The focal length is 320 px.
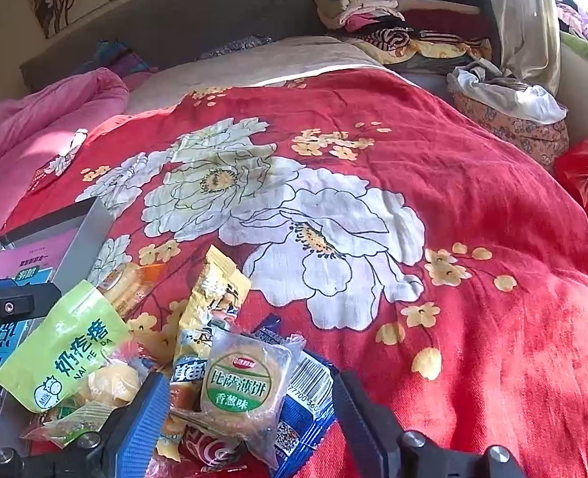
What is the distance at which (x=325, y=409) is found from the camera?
0.127 m

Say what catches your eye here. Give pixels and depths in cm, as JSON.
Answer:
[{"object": "green label", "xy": [243, 389], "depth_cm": 10.7}, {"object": "pale green pouch", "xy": [67, 347], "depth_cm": 12.1}, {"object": "blue barcode packet", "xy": [307, 407], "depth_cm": 12.5}]

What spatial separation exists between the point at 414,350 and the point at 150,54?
2159 millimetres

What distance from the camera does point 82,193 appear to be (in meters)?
0.391

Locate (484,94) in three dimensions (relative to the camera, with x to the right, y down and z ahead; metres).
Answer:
(0.764, -0.608, 0.987)

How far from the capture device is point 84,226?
0.262 m

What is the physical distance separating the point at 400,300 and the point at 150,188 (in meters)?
0.298

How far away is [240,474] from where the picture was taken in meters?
0.113

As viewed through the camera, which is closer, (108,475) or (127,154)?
(108,475)

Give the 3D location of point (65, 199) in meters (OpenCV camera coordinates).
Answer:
(-0.342, -0.076, 0.385)

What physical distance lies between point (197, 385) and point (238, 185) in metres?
0.207

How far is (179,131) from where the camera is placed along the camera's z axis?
1.592 ft

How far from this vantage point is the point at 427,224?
8.57 inches

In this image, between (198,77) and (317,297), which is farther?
(198,77)

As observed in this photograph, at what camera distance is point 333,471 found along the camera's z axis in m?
0.109

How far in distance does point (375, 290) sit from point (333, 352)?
4.8 cm

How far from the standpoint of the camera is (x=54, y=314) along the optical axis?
121mm
